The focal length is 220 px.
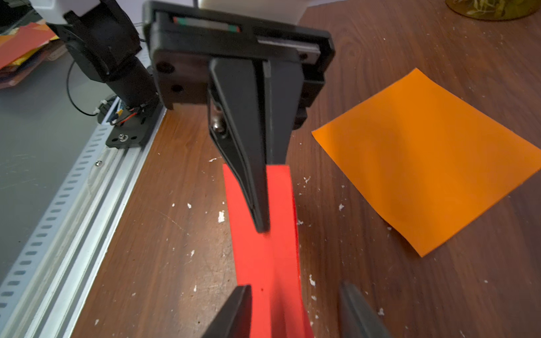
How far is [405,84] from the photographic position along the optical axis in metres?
0.324

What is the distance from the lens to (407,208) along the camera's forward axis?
0.231 metres

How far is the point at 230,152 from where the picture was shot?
0.142 m

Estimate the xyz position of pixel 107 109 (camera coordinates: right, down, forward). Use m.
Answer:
(-0.323, -0.110, 0.466)

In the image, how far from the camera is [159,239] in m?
0.284

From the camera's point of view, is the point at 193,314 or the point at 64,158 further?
the point at 64,158

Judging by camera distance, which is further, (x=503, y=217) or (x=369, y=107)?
(x=369, y=107)

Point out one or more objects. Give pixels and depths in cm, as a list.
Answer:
- orange paper (432, 157): 25.5 cm

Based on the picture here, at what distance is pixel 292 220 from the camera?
0.100 metres

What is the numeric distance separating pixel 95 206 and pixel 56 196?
3.43 inches

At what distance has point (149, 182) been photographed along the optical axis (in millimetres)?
339

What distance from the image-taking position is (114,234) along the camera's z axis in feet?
1.000

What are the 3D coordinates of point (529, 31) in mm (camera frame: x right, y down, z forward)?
(407, -203, 325)

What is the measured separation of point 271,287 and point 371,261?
15.6 cm

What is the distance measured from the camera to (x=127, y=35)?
0.349 meters

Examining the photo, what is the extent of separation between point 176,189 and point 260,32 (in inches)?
9.79

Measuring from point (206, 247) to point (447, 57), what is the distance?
0.436 meters

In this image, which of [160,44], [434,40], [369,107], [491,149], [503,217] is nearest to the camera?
[160,44]
